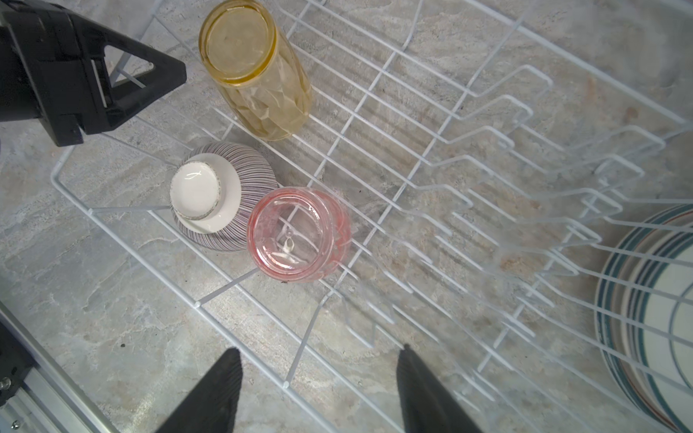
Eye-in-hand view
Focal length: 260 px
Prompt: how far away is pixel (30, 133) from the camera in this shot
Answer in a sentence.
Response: Pixel (30, 133) sits 312 millimetres from the camera.

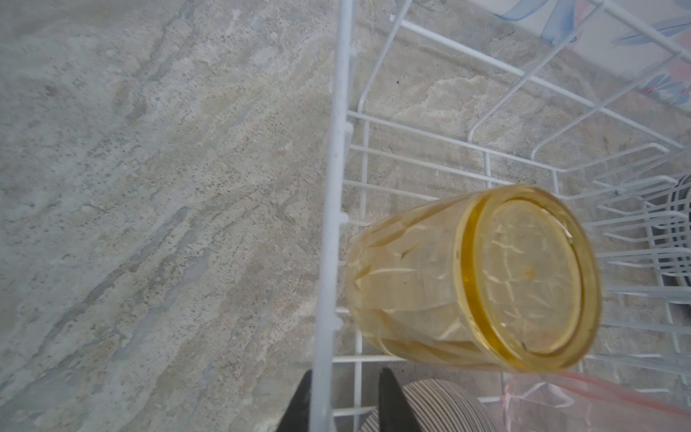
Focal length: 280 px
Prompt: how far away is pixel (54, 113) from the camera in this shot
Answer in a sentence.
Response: Pixel (54, 113) sits 159 millimetres from the camera.

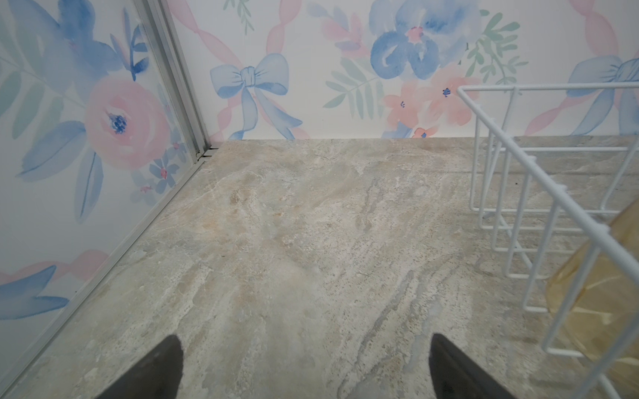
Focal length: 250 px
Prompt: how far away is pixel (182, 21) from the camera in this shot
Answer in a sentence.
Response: Pixel (182, 21) sits 397 millimetres from the camera.

